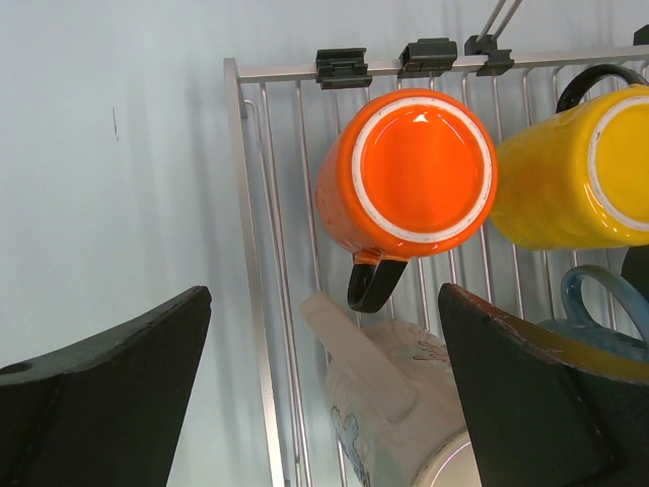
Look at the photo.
If this image loads line by line from the bottom up, which of the blue cup near column 578, row 327 or the orange cup near column 409, row 175 appears on screen first?
=> the blue cup
In Hebrew reading order, which of the blue cup near column 578, row 327 or the orange cup near column 409, row 175 would be read last?
=> the orange cup
